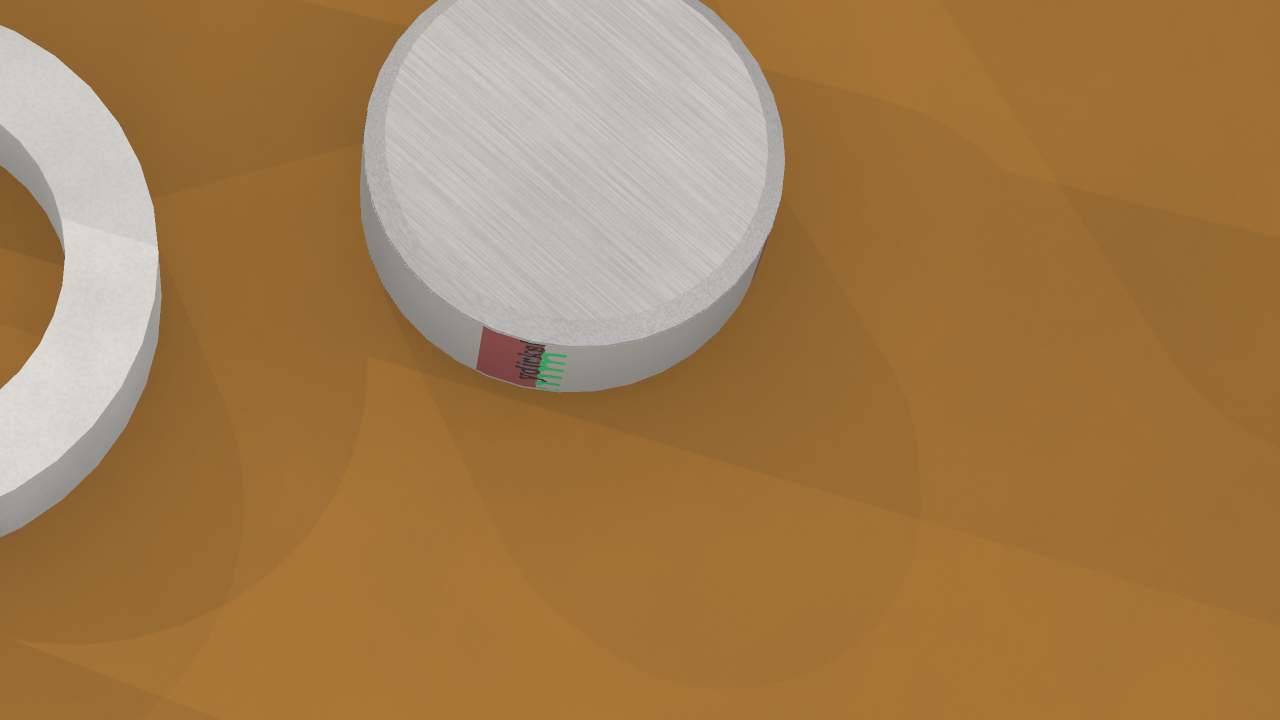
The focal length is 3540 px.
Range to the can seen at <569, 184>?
27.8 inches.
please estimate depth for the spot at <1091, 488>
28.8 inches.
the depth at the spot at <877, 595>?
28.3 inches.
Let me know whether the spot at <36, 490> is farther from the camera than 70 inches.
No.
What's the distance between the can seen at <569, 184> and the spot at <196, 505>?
3.9 inches.
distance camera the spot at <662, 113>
28.0 inches.
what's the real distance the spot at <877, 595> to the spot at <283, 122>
6.2 inches.
